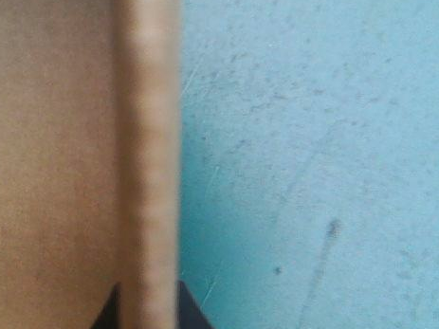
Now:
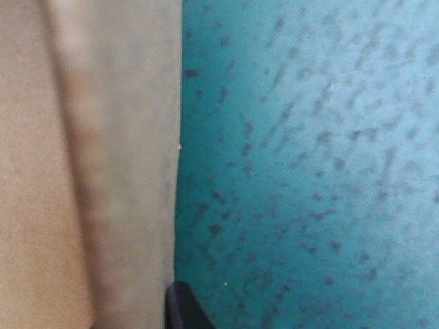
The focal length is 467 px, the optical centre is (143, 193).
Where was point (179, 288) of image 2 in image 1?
on the gripper
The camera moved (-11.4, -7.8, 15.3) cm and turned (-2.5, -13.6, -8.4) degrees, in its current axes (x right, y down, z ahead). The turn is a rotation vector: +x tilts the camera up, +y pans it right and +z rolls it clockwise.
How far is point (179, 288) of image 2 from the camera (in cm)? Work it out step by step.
Same point in image 1: it moves with the camera, so can't triangulate
Estimated depth ≈ 11.4 cm
